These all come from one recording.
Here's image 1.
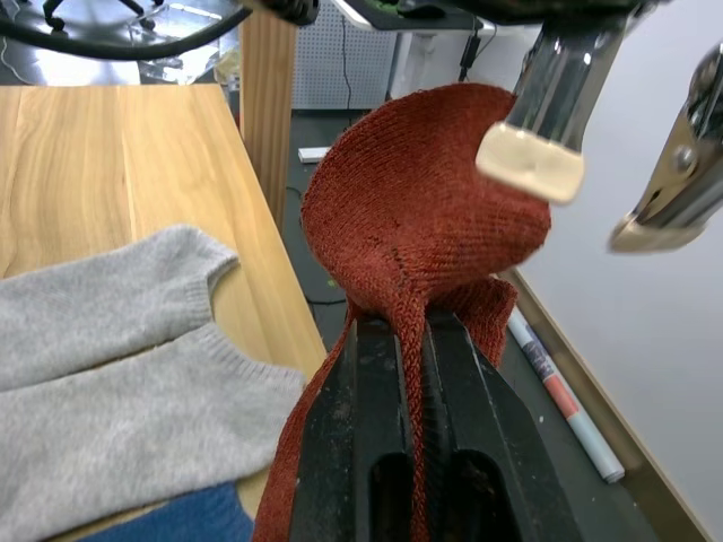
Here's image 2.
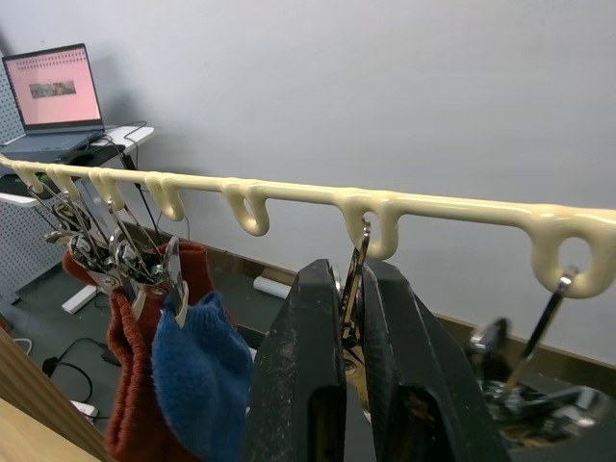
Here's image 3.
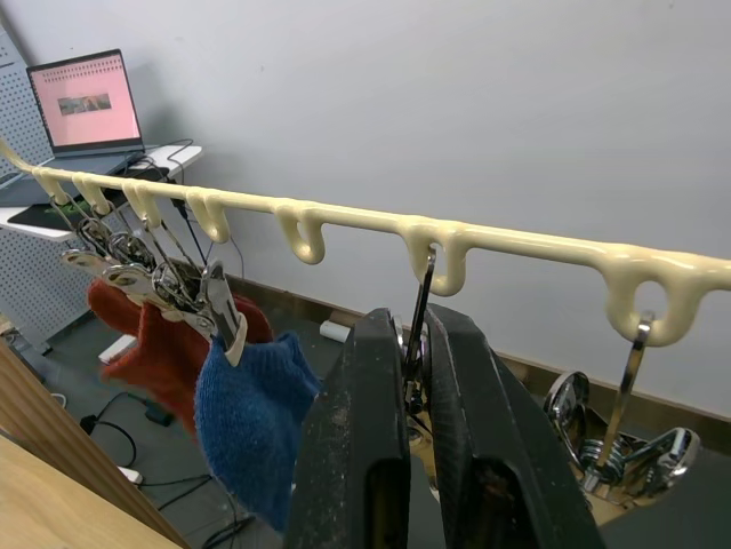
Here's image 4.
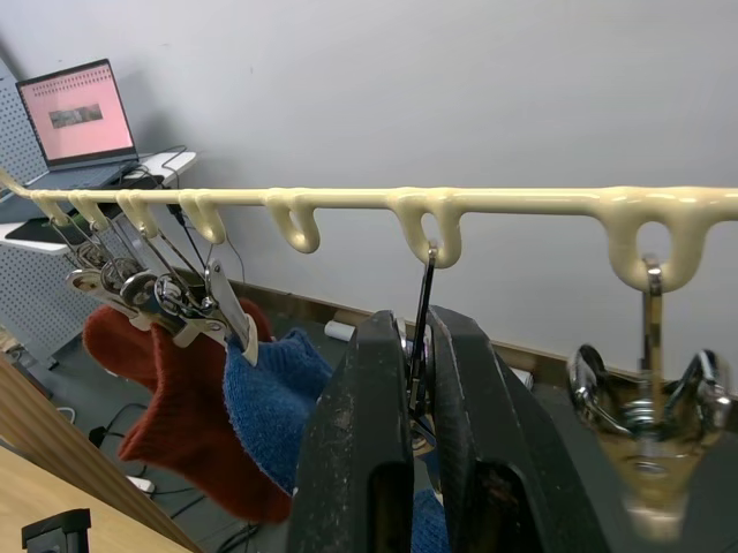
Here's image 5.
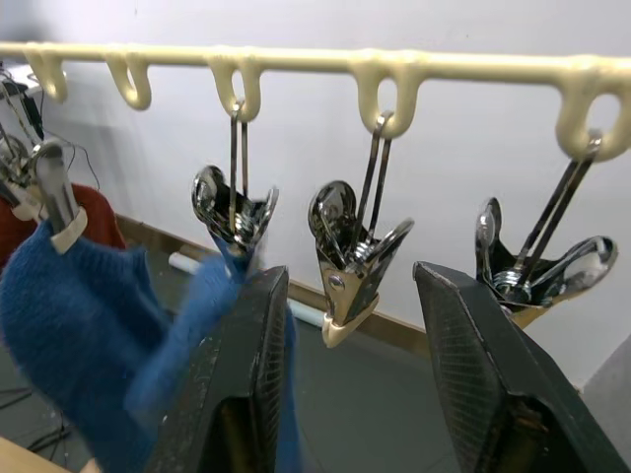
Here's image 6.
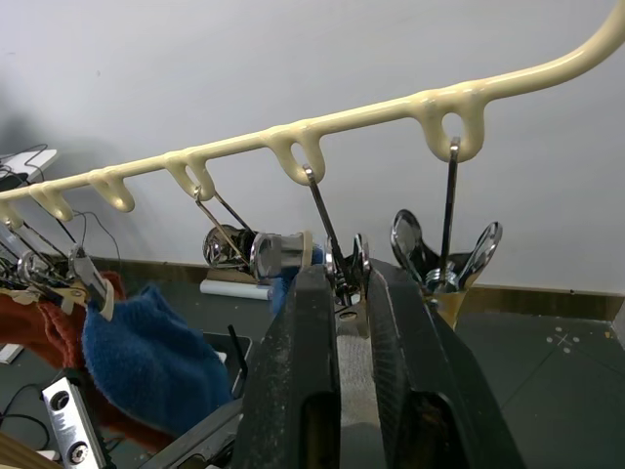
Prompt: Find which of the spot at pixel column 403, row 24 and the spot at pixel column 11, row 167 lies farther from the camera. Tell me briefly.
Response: That would be the spot at pixel column 11, row 167.

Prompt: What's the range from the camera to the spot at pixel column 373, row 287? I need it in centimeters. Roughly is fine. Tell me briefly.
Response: Roughly 9 cm from the viewpoint.

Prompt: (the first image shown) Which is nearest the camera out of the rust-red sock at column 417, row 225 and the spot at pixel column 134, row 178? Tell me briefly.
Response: It's the rust-red sock at column 417, row 225.

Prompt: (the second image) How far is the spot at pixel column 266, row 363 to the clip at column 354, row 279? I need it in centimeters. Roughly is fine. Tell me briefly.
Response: That's roughly 3 cm.

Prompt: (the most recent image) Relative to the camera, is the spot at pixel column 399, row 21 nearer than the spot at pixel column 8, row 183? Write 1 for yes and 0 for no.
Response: 1

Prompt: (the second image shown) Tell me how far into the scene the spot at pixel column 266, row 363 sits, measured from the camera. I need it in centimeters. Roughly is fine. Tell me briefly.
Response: Maybe 7 cm.

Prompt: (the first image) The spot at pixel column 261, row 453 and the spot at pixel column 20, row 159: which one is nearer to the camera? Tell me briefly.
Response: The spot at pixel column 261, row 453, by the look of it.

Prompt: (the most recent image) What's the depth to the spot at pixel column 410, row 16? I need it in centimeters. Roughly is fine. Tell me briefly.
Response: It's about 68 cm away.

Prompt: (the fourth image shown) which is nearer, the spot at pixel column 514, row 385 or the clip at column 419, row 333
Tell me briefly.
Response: It's the spot at pixel column 514, row 385.

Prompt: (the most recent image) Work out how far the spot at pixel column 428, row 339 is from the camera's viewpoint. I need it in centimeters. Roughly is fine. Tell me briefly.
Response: Looks like 7 cm.

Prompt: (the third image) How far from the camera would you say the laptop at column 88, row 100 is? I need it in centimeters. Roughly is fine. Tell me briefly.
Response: The laptop at column 88, row 100 sits about 109 cm away.

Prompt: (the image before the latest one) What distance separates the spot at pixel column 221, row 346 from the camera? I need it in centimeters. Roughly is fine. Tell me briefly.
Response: Close to 7 cm.

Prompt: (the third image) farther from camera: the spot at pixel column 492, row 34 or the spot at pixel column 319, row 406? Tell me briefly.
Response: The more distant is the spot at pixel column 492, row 34.

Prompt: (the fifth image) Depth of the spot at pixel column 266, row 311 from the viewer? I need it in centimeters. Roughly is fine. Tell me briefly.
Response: 8 cm from the camera.

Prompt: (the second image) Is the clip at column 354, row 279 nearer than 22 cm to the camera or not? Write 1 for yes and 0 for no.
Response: 1

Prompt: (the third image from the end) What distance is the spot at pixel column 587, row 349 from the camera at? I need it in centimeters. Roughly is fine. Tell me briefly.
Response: I'd say 13 cm.

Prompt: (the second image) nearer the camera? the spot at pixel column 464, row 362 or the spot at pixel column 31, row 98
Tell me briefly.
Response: The nearer one is the spot at pixel column 464, row 362.

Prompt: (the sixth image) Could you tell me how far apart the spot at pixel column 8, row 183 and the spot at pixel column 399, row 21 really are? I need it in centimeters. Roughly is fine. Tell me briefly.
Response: Best guess: 94 cm.

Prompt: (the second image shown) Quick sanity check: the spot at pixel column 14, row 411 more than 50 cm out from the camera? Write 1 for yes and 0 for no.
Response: 0

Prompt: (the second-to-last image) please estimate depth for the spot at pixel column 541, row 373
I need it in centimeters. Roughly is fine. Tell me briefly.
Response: Estimated at 6 cm.

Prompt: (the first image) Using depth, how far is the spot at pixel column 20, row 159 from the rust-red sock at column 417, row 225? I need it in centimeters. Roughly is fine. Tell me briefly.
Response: Roughly 41 cm.

